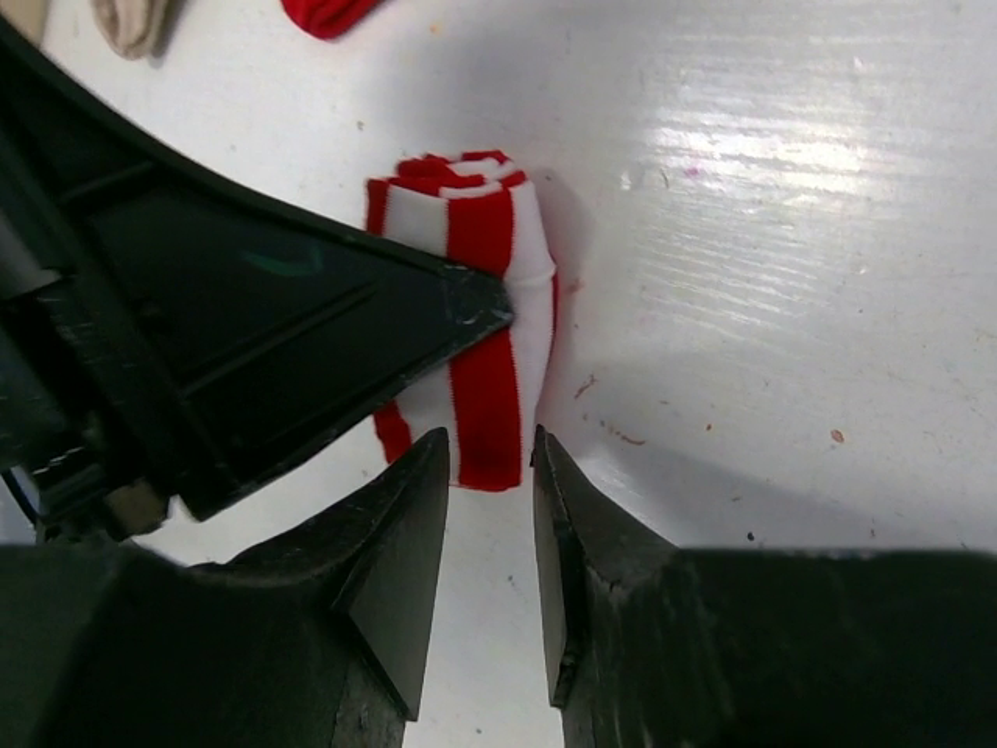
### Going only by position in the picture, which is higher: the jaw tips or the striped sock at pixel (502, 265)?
the striped sock at pixel (502, 265)

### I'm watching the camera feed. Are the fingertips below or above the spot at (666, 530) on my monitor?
above

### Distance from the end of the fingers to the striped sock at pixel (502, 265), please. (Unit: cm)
4.4 cm

